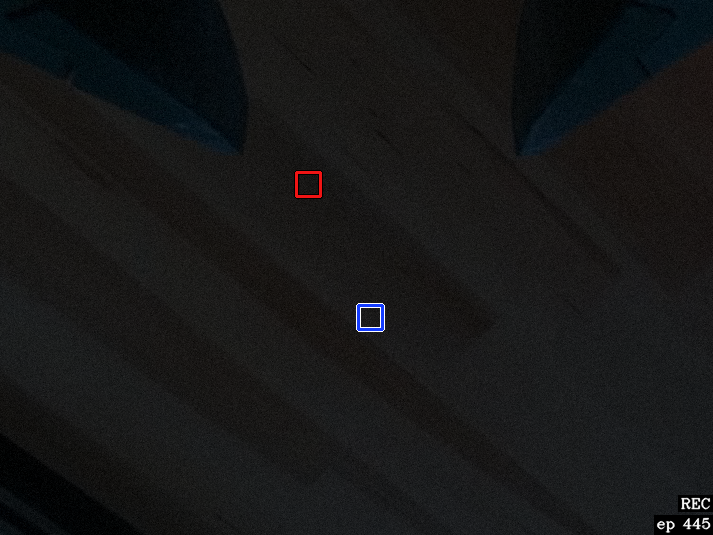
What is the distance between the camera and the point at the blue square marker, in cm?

approximately 25.0 cm

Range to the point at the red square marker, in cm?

approximately 23.6 cm

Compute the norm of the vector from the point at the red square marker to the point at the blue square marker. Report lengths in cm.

approximately 5.8 cm

